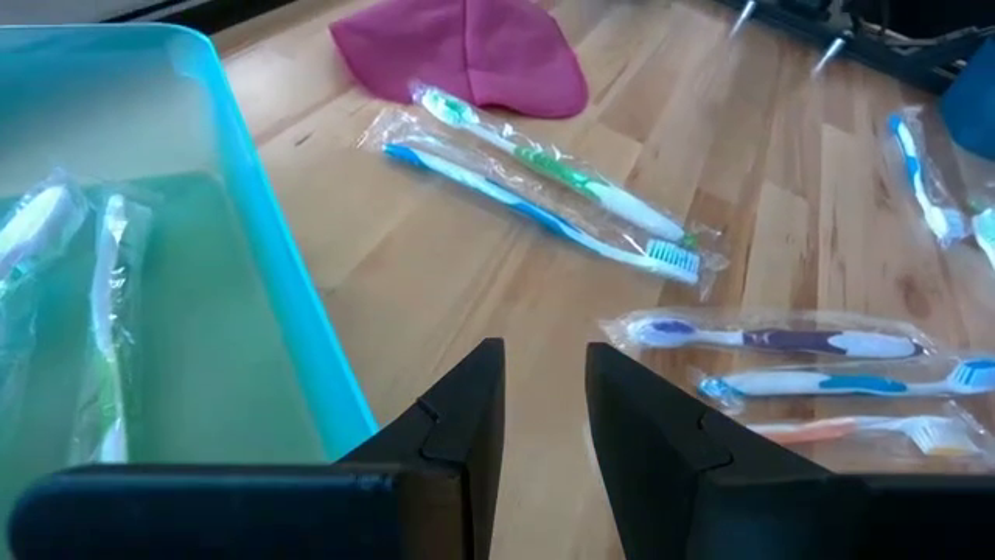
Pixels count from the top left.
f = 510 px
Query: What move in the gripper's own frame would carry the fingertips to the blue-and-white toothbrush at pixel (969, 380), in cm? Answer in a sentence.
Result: Measured from the fingertips in the tool frame, the blue-and-white toothbrush at pixel (969, 380) lies 23.8 cm to the right, 8.3 cm down and 13.5 cm forward.
